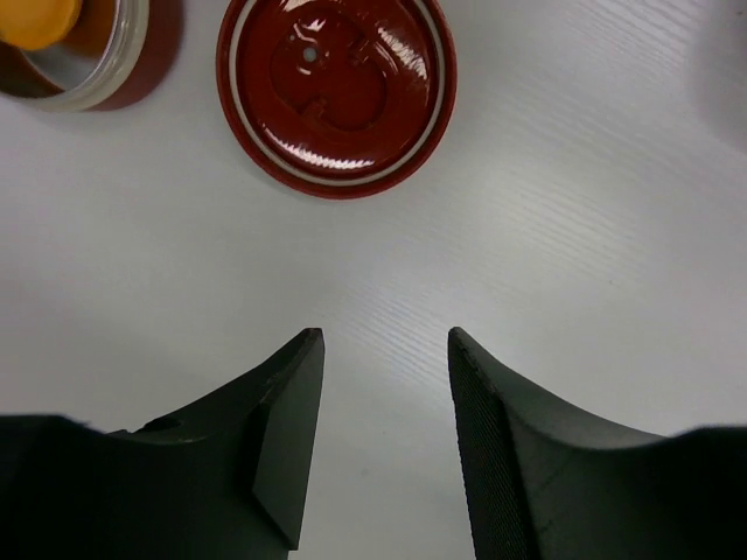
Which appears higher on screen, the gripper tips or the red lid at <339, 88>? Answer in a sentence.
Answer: In the 2D image, the red lid at <339, 88> appears higher than the gripper tips.
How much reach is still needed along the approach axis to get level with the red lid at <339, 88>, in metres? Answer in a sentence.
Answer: The gripper's remaining advance to be level with the red lid at <339, 88> is 0.145 meters.
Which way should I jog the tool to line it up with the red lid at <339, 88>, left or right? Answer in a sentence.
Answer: The side of the gripper that the red lid at <339, 88> is on is the left.
